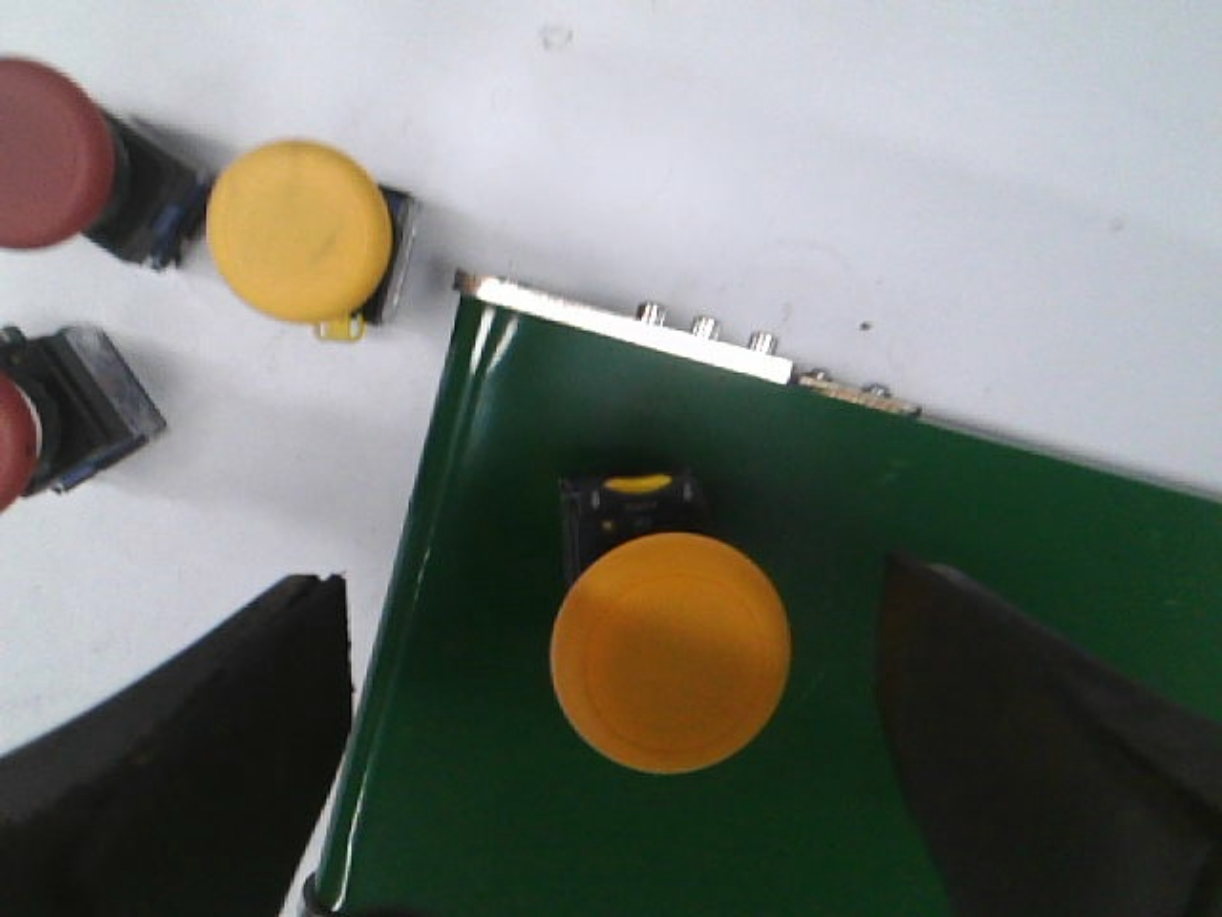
Which side should I shove the red button at column 58, row 148 from, left or right, so it slides out of the frame across the more distant side edge? -> left
Starting at the red button at column 58, row 148 in the picture, which horizontal direction leads away from the yellow button at column 673, row 629, left or right? -> left
